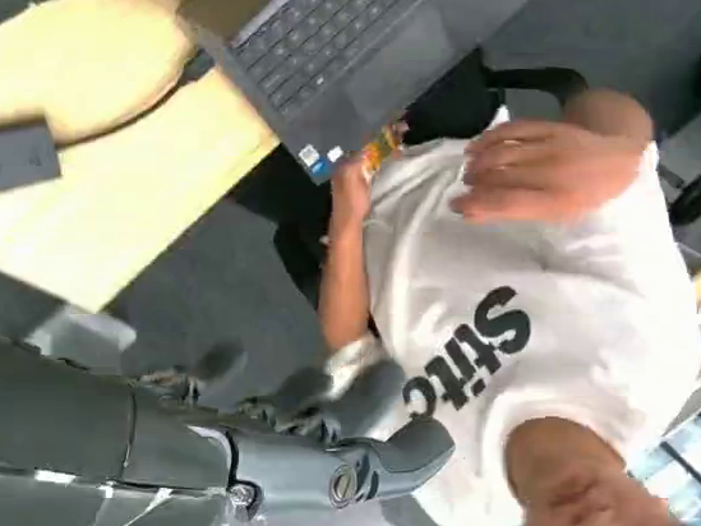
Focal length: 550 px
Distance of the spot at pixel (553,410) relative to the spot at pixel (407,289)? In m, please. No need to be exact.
My estimate is 0.24 meters.

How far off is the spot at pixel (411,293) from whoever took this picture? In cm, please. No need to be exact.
The spot at pixel (411,293) sits about 77 centimeters away.

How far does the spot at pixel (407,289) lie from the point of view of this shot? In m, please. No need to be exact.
About 0.78 meters.

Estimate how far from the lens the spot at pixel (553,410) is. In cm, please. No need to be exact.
That's 65 centimeters.

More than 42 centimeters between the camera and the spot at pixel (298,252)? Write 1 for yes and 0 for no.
1

